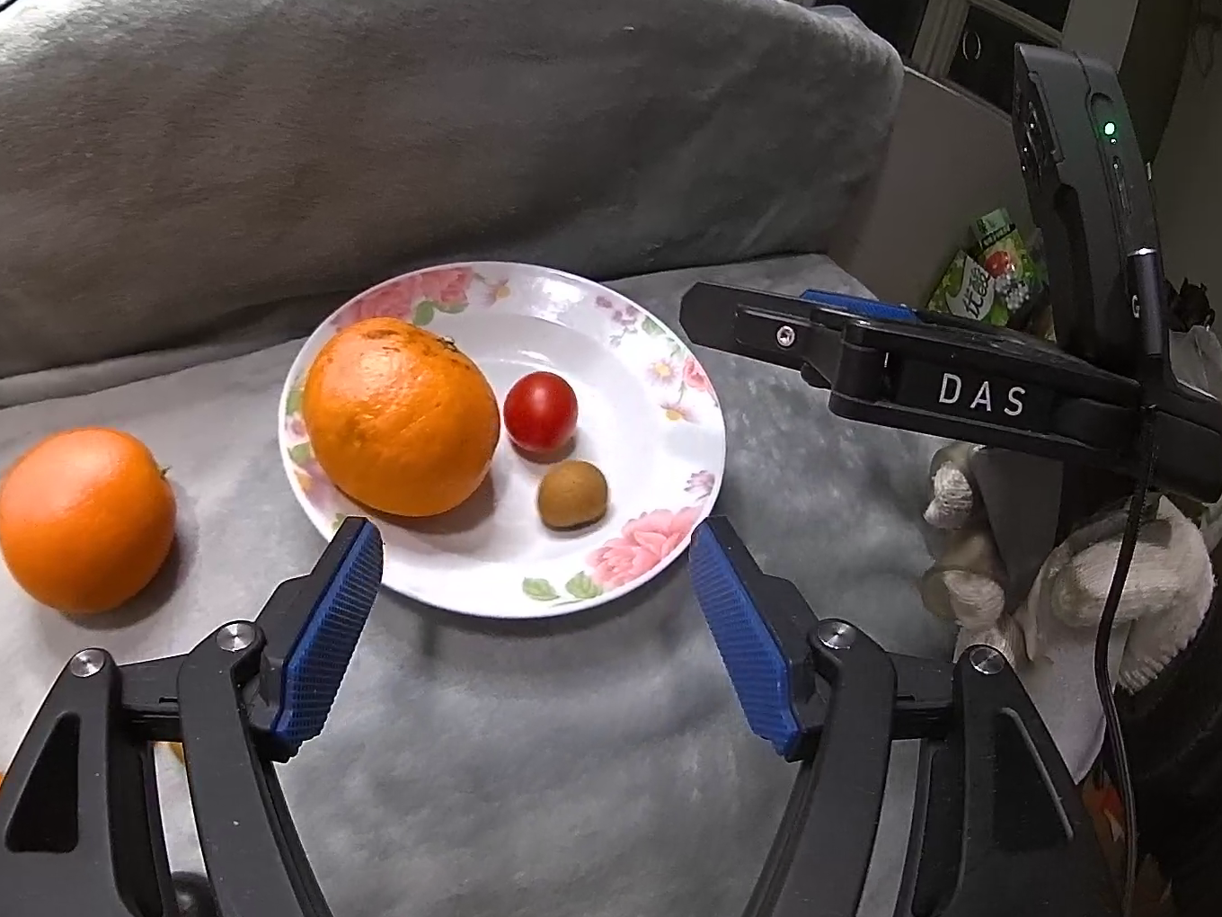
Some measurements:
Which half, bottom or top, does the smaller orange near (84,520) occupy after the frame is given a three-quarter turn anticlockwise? top
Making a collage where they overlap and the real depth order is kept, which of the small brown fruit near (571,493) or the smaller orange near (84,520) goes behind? the small brown fruit
